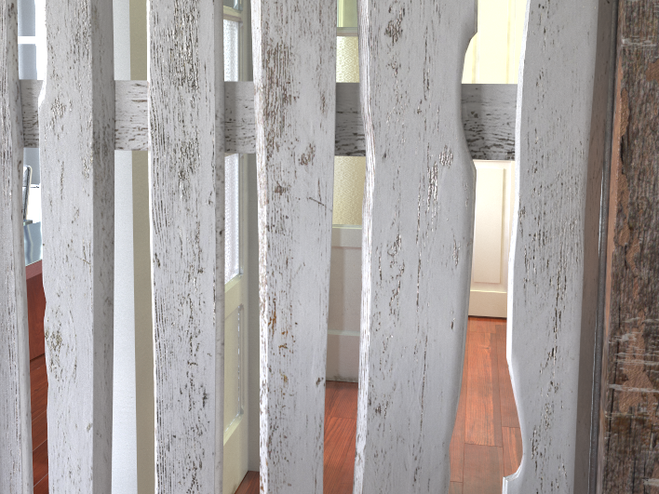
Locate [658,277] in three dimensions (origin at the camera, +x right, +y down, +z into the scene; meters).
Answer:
(0.48, 0.04, 1.22)

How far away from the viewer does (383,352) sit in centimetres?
136

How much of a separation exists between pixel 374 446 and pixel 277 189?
0.45 meters

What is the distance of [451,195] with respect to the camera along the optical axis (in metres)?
1.29

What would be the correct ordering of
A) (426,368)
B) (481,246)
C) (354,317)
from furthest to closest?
1. (481,246)
2. (354,317)
3. (426,368)

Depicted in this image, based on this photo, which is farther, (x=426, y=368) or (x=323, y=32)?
(x=426, y=368)

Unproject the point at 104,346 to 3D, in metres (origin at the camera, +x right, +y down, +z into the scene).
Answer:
(-0.39, 0.17, 1.46)

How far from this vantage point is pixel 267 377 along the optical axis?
1.41m

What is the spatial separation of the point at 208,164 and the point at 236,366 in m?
1.61

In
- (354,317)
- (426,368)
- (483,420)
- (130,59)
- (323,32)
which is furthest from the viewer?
(354,317)

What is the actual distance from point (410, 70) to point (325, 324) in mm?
436

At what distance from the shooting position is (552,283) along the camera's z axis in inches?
50.9

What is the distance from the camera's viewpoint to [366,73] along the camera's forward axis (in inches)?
50.5

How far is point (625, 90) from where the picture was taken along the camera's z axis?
1175mm

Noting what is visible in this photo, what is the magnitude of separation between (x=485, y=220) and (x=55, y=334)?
3588mm

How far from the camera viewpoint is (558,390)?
4.35 ft

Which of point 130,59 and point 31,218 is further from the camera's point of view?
point 31,218

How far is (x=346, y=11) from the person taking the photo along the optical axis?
354 cm

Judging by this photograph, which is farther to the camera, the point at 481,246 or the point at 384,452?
the point at 481,246

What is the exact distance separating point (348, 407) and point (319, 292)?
7.58 ft

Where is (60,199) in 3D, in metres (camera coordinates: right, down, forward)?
(-0.47, -0.08, 1.41)

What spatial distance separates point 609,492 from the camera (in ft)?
4.27

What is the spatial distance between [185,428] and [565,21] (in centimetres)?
92
